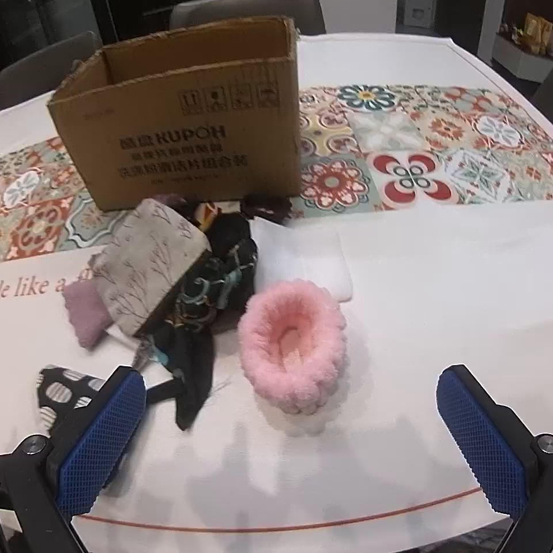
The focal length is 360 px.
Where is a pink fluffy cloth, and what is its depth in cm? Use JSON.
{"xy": [290, 329], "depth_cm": 24.3}
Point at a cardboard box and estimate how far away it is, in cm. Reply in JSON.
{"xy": [194, 113], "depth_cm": 27.3}
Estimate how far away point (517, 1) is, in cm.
161.9
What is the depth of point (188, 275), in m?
0.242
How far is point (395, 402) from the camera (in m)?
0.234
